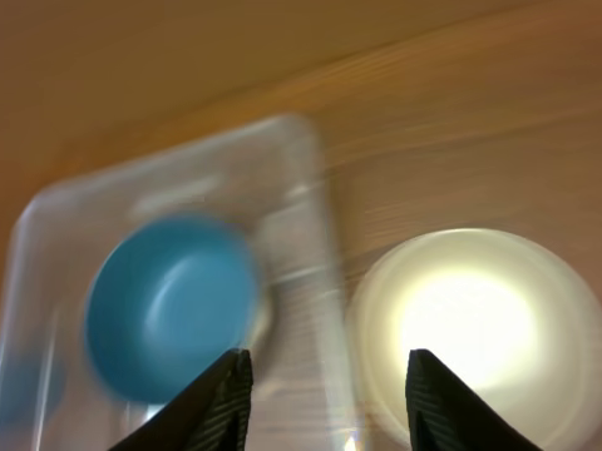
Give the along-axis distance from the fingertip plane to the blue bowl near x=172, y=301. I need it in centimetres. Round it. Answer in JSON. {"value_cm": 26}
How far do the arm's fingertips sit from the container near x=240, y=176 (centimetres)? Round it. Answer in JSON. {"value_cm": 32}
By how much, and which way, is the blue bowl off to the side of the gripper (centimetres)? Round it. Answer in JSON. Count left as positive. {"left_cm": 15}
